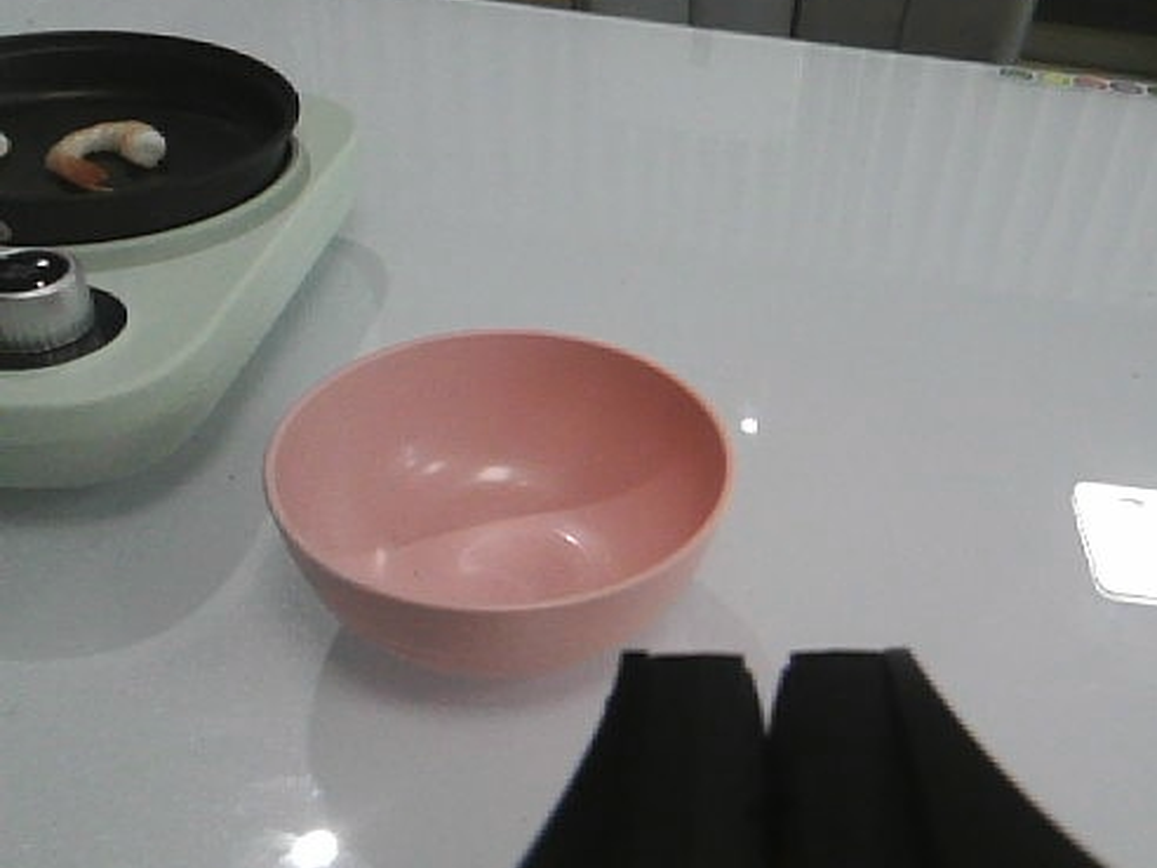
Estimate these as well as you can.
<question>If the shrimp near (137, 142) were pushed directly away from the centre of the photo, which way would it move in the image, right or left?</question>
<answer>Left</answer>
<question>To move the shrimp toward the middle of the image, do I slide it right or left?</question>
<answer>Right</answer>
